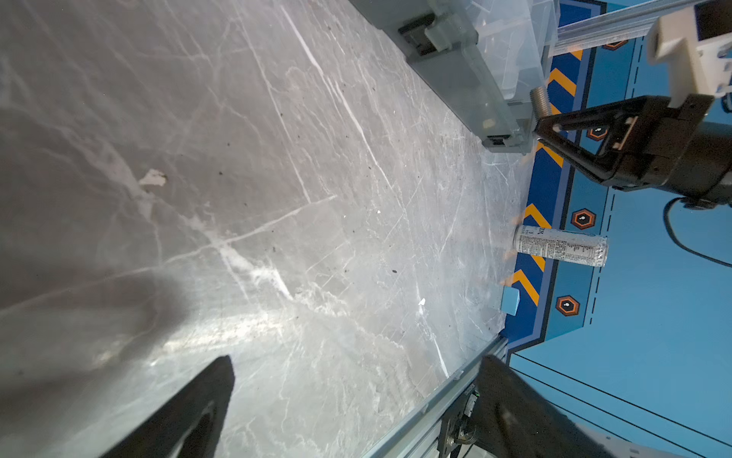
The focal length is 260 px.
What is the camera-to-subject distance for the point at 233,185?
0.115 meters

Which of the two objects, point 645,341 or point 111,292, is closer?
point 111,292

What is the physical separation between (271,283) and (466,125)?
0.256 metres

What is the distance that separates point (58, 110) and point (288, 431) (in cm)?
18.0

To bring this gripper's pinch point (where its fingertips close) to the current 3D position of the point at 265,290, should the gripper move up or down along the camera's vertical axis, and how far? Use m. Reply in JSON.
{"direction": "up", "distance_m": 0.019}

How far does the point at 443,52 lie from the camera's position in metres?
0.165

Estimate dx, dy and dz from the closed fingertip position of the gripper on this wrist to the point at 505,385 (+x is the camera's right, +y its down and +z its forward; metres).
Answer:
(0.049, -0.002, -0.011)

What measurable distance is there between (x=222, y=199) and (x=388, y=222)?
0.412 ft

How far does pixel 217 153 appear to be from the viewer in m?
0.108

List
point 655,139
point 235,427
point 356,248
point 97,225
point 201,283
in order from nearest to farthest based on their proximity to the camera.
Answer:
point 97,225 < point 201,283 < point 235,427 < point 356,248 < point 655,139

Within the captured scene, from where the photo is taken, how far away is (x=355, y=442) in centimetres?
21.7

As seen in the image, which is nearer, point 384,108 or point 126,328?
point 126,328

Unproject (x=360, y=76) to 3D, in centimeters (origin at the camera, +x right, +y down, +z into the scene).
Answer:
(0.2, -8.7, 16.1)

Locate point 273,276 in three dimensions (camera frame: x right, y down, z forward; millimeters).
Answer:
(-44, 26, 137)

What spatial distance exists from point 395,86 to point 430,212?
0.117 metres

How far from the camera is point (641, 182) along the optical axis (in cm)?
22.0

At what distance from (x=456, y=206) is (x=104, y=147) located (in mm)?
296

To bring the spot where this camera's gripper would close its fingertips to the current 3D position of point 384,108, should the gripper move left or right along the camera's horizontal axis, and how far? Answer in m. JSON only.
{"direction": "right", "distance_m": 0.021}

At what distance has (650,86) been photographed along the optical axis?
21.78 inches

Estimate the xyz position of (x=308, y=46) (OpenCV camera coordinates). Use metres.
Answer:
(-0.025, -0.085, 0.132)

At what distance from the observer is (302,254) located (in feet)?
0.484

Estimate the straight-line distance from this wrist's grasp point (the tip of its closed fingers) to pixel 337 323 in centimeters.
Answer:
8.7

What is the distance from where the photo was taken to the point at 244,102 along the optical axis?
11.3cm

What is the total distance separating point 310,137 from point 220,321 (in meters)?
0.097

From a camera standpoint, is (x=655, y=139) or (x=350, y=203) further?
(x=655, y=139)

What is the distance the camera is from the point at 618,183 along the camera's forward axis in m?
0.235

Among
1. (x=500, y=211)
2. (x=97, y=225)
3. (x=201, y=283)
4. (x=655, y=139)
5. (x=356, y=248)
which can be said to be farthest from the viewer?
(x=500, y=211)
